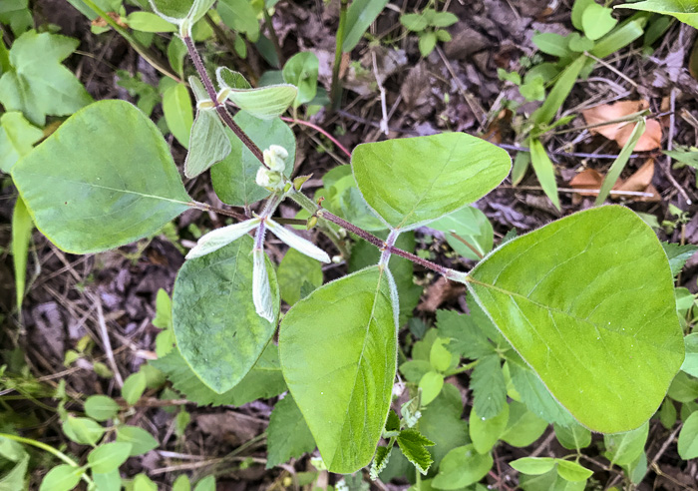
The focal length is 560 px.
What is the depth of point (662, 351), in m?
0.14
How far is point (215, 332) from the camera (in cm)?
16.2
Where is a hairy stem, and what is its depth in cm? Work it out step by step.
Position in the image: (218, 104)
Edges: (181, 38), (264, 166)
Span in pixels = √((264 − 181)² + (166 − 38)²) = 153 px
Actual span ≈ 4.0 cm
Depth = focal length × actual span ÷ span in pixels = 560 × 4.0 ÷ 153 = 14.6 cm
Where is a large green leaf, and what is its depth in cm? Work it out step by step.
Position in the image: (589, 314)
Edges: (537, 231), (651, 414)
Span in pixels = √((651 − 537)² + (414 − 231)²) = 216 px
Actual span ≈ 5.6 cm
Depth = focal length × actual span ÷ span in pixels = 560 × 5.6 ÷ 216 = 14.5 cm
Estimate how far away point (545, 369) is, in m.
0.14
